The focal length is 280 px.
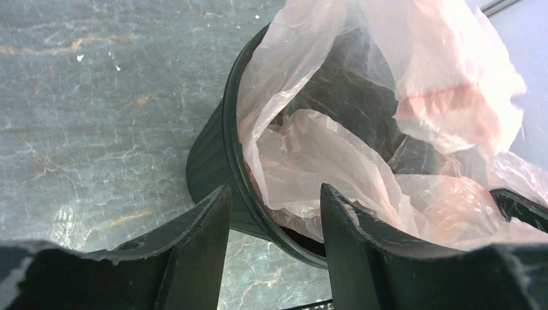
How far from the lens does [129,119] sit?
0.409 metres

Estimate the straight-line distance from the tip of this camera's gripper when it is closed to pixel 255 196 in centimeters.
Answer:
5.2

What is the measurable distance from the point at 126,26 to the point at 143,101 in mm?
122

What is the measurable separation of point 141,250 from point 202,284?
29 mm

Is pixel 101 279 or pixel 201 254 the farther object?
pixel 201 254

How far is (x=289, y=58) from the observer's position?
0.660ft

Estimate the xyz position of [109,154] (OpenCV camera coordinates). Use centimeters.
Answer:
(-23.6, -0.2, 38.8)

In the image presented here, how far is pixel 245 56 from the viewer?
8.23 inches

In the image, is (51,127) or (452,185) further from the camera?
(51,127)

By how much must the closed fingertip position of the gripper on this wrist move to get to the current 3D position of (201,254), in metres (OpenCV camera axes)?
(-0.022, 0.013, -0.061)

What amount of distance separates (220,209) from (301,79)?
11.3 cm

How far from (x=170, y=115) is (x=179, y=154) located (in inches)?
2.46

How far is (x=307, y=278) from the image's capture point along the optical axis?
1.655 feet

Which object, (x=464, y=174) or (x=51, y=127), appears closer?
(x=464, y=174)

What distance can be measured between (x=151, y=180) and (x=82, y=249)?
0.390 feet

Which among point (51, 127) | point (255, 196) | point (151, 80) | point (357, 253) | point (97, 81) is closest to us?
point (357, 253)

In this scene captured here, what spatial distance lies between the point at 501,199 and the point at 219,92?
41.7 cm

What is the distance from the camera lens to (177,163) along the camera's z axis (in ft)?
1.414

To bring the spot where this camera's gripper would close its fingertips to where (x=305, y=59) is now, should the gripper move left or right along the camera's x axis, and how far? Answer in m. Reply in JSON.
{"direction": "right", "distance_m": 0.021}

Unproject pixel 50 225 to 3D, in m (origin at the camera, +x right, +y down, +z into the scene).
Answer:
(-0.282, 0.085, 0.341)

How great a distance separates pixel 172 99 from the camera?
0.446m

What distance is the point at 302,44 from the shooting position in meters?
0.199

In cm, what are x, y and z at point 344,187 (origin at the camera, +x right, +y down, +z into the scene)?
(5.4, 2.6, 23.1)

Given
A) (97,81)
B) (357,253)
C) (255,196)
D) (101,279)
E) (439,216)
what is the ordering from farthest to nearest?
(97,81), (439,216), (255,196), (357,253), (101,279)

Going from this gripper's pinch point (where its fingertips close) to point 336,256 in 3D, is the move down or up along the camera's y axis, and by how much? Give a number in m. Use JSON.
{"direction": "down", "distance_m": 0.019}

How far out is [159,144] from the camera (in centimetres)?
42.3

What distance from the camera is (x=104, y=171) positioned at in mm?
380
